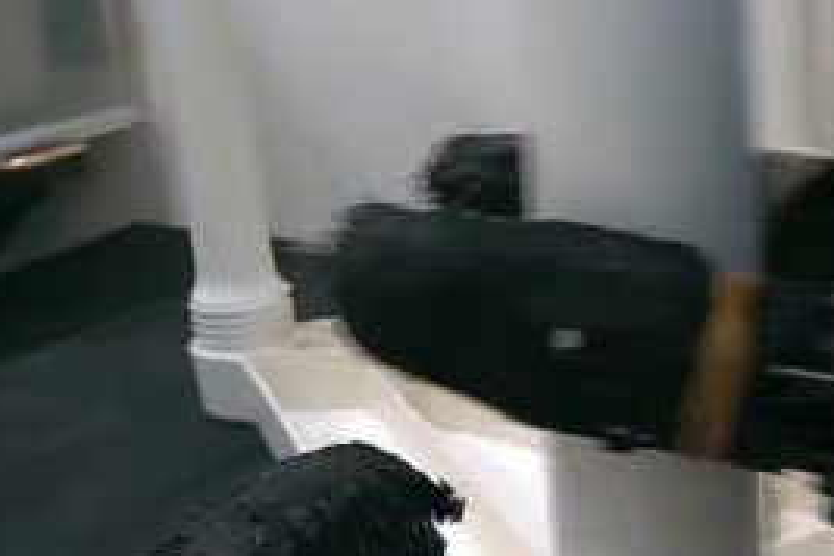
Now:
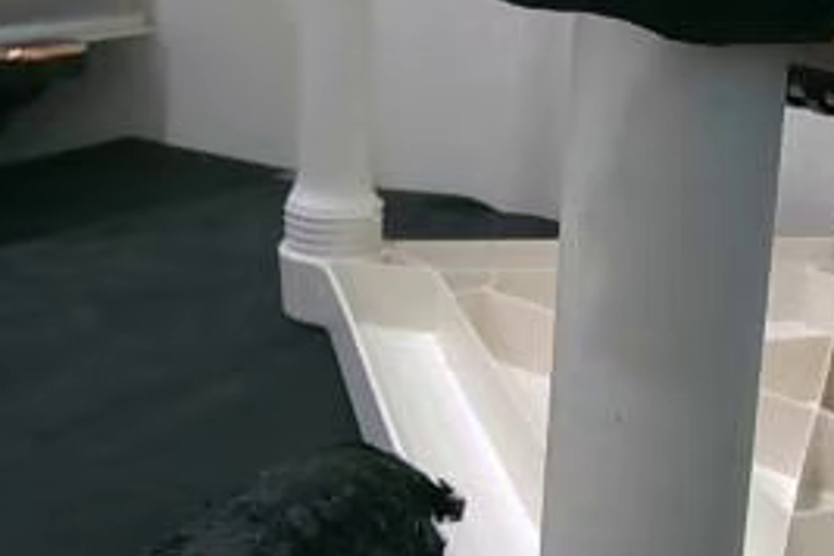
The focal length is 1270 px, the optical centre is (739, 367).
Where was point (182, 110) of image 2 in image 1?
[182, 192]
